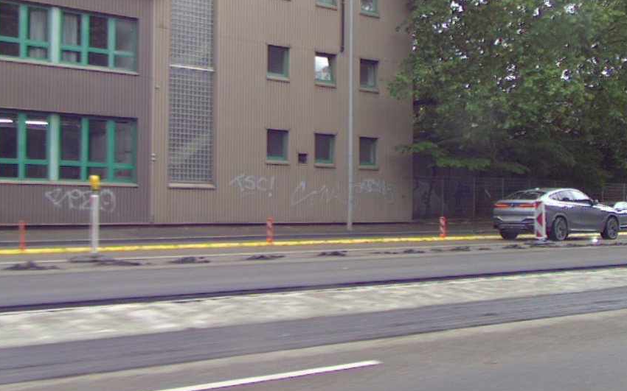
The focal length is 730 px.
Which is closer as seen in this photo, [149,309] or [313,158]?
[149,309]

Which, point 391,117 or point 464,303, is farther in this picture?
point 391,117

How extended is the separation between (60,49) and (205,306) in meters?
20.4

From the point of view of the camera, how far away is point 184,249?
15.8 metres

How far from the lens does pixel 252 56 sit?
106 ft

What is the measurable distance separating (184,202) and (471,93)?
15.0m

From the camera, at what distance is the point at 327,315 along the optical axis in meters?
9.04

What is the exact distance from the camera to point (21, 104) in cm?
2544

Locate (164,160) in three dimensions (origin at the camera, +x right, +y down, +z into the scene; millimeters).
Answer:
(-6146, -1387, 29265)

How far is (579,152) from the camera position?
49.0m

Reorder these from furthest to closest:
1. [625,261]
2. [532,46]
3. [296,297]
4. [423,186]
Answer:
[423,186]
[532,46]
[625,261]
[296,297]

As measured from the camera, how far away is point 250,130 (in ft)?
106

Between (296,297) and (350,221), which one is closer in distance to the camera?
(296,297)

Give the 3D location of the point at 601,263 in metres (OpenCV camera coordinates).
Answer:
(5.85, 1.36, 16.33)

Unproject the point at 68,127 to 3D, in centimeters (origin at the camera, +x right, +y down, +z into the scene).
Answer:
(-1123, -305, 3214)

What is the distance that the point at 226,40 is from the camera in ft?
103

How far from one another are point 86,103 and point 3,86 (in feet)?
10.8

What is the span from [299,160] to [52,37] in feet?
41.7

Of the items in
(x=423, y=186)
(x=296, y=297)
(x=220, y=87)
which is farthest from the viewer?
(x=423, y=186)

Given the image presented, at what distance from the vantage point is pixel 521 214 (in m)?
23.9

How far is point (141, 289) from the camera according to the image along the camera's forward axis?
983 cm

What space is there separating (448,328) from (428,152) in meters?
29.2

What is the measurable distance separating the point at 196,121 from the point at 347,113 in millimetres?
6549
